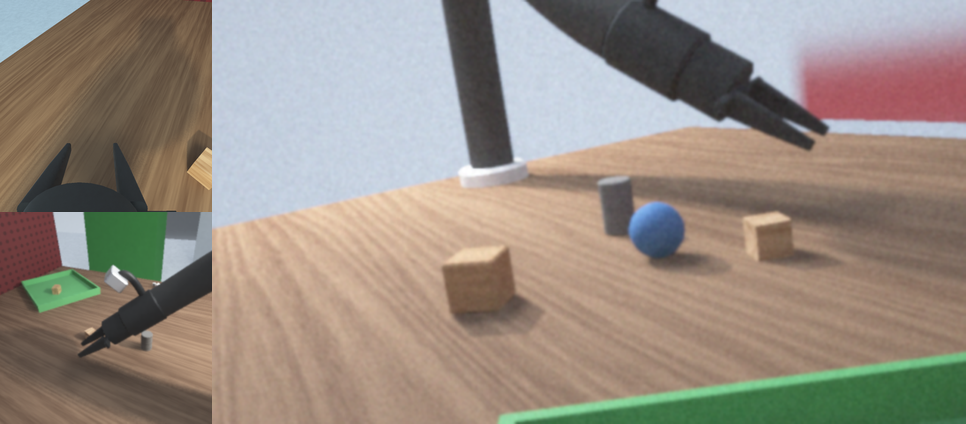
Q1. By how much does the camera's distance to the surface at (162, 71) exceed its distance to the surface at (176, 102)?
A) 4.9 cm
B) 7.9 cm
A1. A) 4.9 cm

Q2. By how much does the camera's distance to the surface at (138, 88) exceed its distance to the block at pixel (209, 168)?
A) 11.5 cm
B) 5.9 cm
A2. A) 11.5 cm

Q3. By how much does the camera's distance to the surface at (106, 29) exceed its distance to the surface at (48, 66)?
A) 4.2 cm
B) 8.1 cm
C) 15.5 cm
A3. B) 8.1 cm

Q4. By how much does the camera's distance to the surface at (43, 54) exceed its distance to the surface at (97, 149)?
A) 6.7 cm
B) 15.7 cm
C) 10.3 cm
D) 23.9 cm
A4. B) 15.7 cm

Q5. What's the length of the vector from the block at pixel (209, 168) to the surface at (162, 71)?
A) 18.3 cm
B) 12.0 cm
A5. A) 18.3 cm

